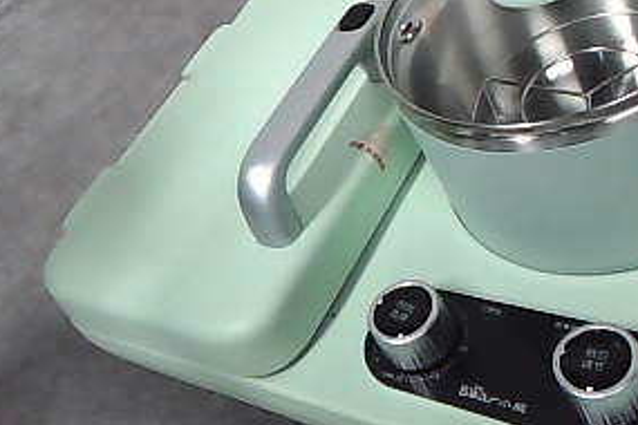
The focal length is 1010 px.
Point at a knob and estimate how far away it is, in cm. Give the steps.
Pixel: (413, 325)
Edge pixels: (387, 289), (437, 363)
Size in pixels = √((437 − 387)² + (363 − 289)²) = 89 px
Real size ≈ 3.9 cm
Distance = focal length × real size ÷ size in pixels = 1010 × 3.9 ÷ 89 = 44.3 cm
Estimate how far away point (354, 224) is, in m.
0.48
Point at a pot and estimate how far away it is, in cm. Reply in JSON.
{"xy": [587, 77], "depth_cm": 44.5}
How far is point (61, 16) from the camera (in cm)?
95.3
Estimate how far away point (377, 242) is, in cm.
48.9
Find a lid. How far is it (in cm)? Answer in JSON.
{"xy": [587, 1], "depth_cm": 43.5}
